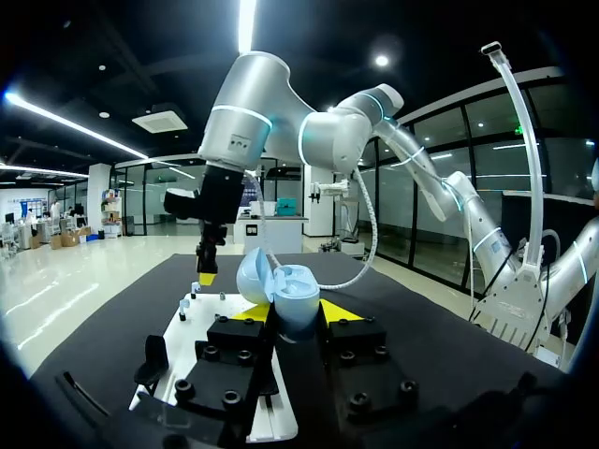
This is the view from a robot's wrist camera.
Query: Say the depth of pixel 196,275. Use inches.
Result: 18.1 in.
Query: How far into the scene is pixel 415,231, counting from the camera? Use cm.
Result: 247.7 cm.
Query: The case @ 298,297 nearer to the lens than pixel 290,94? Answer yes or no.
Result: Yes.
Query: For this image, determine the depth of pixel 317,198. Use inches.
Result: 117.4 in.
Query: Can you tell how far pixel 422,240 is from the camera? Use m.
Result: 2.344 m.
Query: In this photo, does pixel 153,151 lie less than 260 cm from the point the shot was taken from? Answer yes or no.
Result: No.
